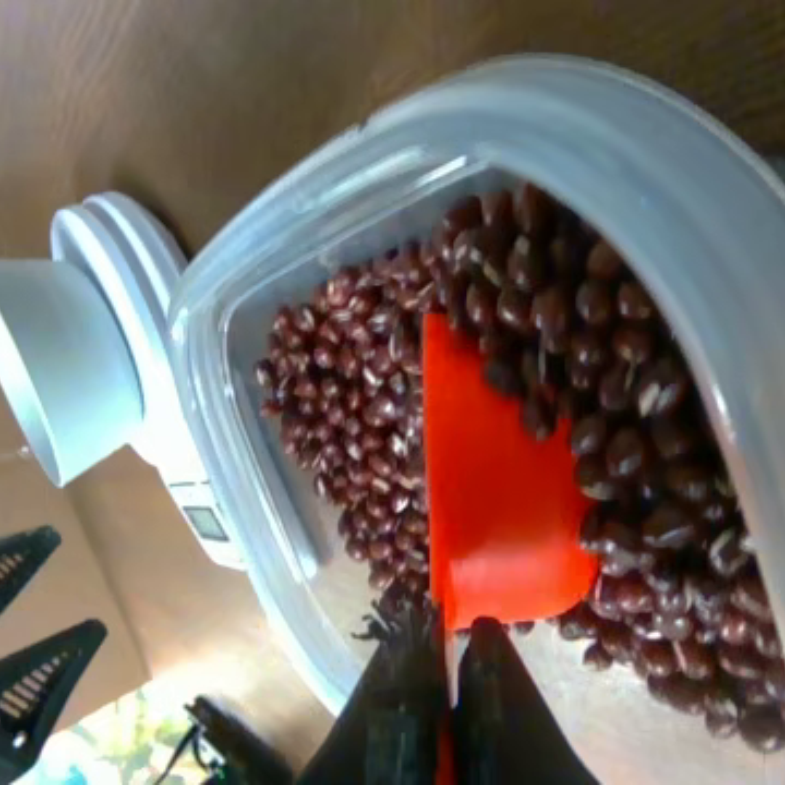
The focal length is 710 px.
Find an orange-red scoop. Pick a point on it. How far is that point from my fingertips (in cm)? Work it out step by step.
Where the fingertips would meet: at (458, 651), depth ≈ 9.5 cm
Orange-red scoop: at (513, 565), depth ≈ 10.8 cm
Ahead = object depth - fingertip depth = 10.8 - 9.5 = 1.3 cm
Right of the fingertips ≈ 0.8 cm
Down from the fingertips ≈ -0.8 cm
Straight-line distance = sqrt(ahead^2 + right^2 + down^2) = sqrt(1.3^2 + 0.8^2 + (-0.8)^2) = 1.7 cm
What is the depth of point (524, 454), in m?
0.110
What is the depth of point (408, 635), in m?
0.085
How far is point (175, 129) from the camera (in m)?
0.316
